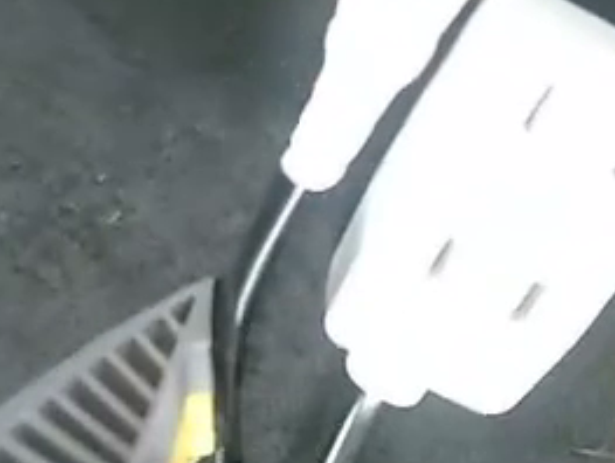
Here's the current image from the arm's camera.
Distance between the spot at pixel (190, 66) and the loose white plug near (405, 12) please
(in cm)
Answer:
Around 3.0 centimetres.
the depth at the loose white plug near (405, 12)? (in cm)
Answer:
Roughly 11.7 centimetres from the viewpoint.
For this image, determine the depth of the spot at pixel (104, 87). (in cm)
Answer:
Close to 13.4 centimetres.
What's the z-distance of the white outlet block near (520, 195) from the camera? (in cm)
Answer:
Depth: 12.0 centimetres.
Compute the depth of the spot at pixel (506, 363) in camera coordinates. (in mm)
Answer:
Somewhere near 133 millimetres.
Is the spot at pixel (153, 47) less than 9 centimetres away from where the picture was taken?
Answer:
No
